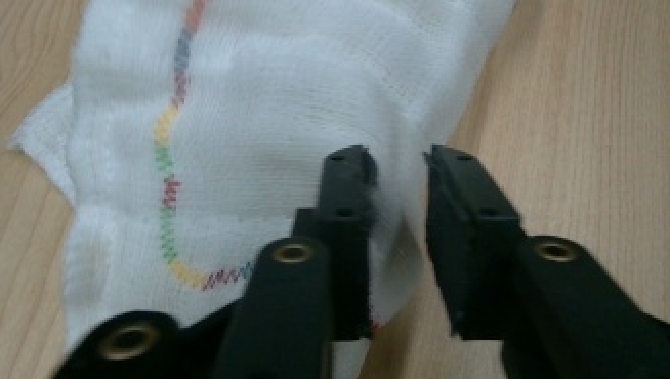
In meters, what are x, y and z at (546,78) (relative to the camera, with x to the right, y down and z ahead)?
(0.080, -0.042, 0.164)

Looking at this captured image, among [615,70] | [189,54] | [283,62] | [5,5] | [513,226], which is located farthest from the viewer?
[5,5]

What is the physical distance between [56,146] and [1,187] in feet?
0.07

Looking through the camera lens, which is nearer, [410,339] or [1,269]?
[410,339]

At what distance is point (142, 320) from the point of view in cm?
6.4

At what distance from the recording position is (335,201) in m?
0.08

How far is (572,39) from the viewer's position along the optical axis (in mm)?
171

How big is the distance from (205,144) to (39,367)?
0.08 metres

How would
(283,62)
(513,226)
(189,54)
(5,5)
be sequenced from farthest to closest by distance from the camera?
(5,5) → (189,54) → (283,62) → (513,226)

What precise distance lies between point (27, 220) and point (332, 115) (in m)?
0.12

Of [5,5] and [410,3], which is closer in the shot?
[410,3]

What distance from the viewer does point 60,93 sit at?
18.0 cm

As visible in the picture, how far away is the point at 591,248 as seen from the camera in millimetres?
134

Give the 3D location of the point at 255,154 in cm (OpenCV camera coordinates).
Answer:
(-2.0, -0.9, 11.3)

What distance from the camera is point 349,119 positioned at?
10.9cm

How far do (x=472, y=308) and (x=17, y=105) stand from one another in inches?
7.40

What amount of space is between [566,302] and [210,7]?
0.443ft

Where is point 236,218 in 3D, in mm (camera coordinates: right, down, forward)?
(-24, 7, 111)

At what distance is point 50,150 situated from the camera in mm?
169

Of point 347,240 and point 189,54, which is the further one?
point 189,54

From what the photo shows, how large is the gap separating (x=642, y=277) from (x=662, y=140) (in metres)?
0.05

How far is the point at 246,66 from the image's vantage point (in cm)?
12.7

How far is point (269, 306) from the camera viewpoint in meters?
0.06
